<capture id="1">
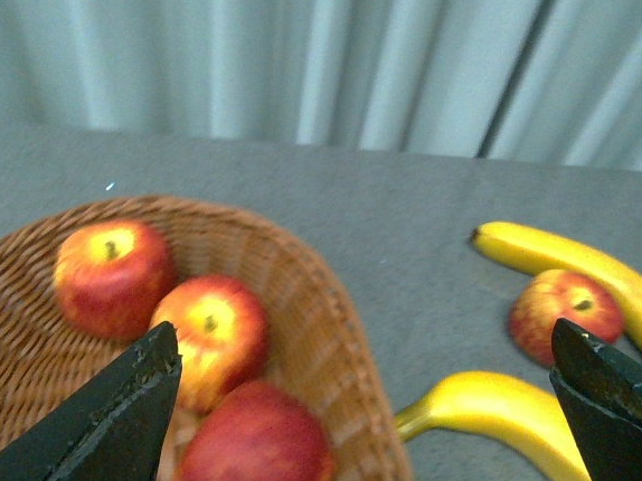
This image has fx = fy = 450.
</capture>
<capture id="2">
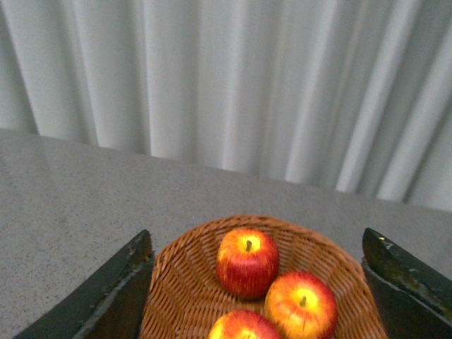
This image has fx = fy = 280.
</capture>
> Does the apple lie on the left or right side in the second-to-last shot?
Left
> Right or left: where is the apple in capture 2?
Right
